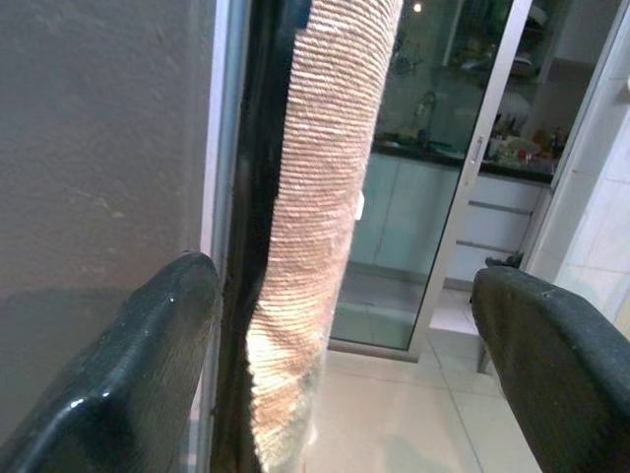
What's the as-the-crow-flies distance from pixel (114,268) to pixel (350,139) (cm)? ~8.1 centimeters
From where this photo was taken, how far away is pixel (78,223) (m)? ~0.116 meters
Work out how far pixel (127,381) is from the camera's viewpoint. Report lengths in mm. ~58 millimeters
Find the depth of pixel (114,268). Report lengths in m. ~0.123 meters
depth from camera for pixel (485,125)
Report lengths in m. ~1.153 meters
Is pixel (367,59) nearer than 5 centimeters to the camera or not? No
